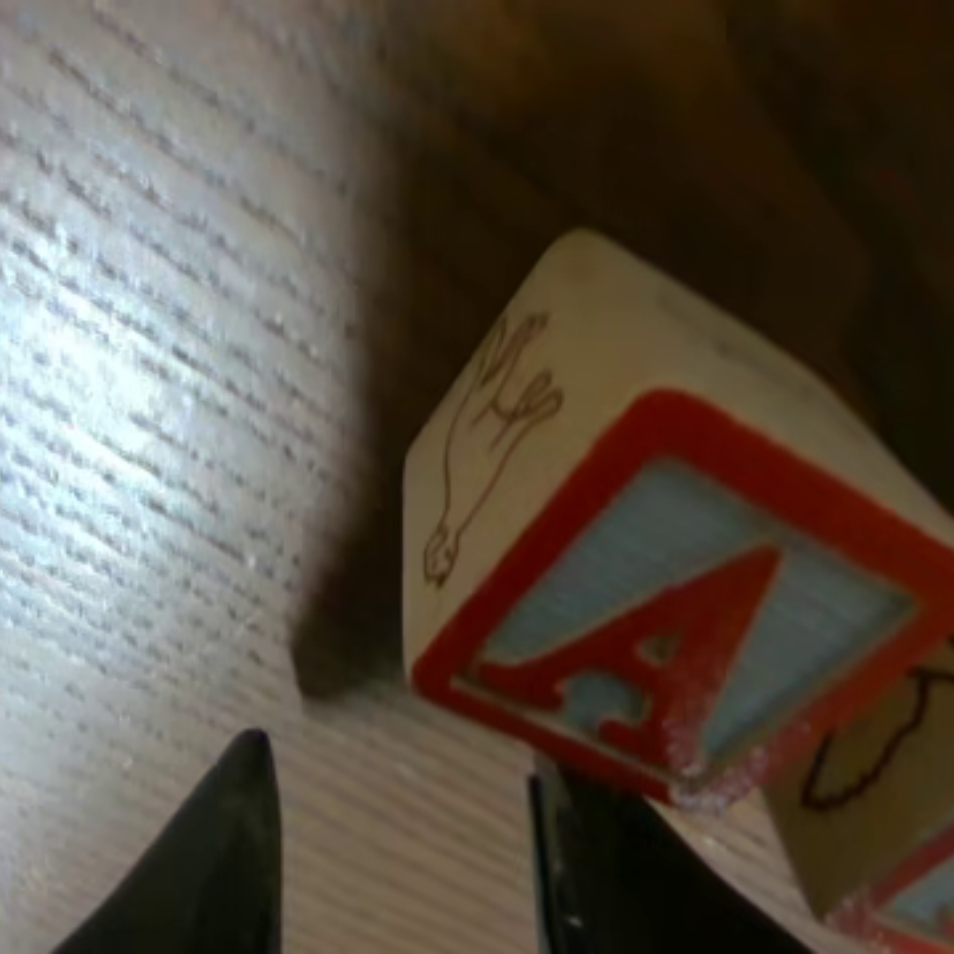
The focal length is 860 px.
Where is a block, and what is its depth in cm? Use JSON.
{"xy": [690, 571], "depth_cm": 5.5}
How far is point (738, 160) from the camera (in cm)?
6.9
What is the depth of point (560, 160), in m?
0.069
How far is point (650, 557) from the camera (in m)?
0.055
